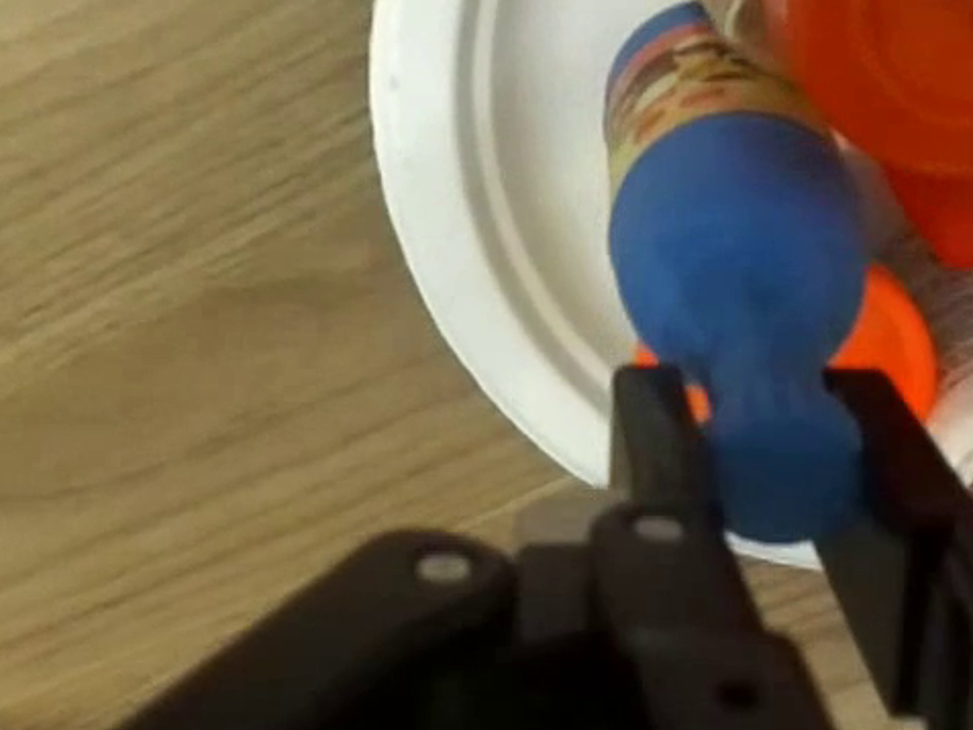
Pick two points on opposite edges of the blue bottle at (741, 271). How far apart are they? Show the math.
Real span: about 3.1 cm
Edge pixels: (615, 274), (864, 269)
Span in pixels = sqrt((864 - 615)^2 + (274 - 269)^2) = 249 px
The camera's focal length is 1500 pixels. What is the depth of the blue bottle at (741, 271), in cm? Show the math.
Depth = focal length * real span / span in pixels = 1500 * 3.1 / 249 = 18.7 cm
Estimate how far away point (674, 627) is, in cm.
10.7
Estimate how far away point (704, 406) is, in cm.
16.6
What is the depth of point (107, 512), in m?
0.34
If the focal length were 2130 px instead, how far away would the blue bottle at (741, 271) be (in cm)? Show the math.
Depth = focal length * real span / span in pixels = 2130 * 3.1 / 249 = 26.5 cm
